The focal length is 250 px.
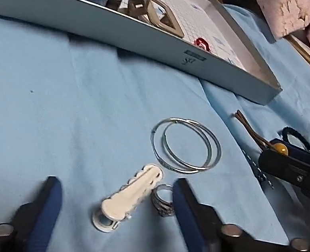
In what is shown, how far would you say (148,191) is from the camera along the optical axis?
12.6 cm

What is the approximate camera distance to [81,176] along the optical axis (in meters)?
0.112

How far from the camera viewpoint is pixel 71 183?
10.6 centimetres

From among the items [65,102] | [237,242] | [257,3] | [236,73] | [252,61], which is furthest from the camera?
[257,3]

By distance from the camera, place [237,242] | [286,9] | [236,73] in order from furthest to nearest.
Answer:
[286,9] > [236,73] > [237,242]

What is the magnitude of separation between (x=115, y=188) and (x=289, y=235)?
0.134 meters

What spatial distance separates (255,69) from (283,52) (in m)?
0.152

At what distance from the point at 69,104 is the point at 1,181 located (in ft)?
0.206

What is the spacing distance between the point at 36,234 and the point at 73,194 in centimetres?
3.3

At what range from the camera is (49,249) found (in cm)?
8.1

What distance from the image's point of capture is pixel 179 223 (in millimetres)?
104

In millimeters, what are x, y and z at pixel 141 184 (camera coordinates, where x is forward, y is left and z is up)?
(124, 6, -30)

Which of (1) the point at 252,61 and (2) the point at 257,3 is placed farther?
(2) the point at 257,3

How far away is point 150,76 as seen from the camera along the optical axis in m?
0.197

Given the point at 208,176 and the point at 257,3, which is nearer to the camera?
the point at 208,176

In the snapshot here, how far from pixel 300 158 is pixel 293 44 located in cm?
43.3

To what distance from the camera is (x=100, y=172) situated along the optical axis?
119 millimetres

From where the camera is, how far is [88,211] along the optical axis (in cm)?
10.1

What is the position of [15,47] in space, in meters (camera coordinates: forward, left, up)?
(0.131, 0.087, 0.050)

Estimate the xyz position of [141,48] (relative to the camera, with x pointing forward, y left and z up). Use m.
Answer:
(0.192, 0.009, 0.062)

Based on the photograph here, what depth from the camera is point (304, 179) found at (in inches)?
6.19

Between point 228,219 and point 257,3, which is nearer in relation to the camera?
point 228,219

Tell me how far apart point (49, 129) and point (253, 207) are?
0.138 m
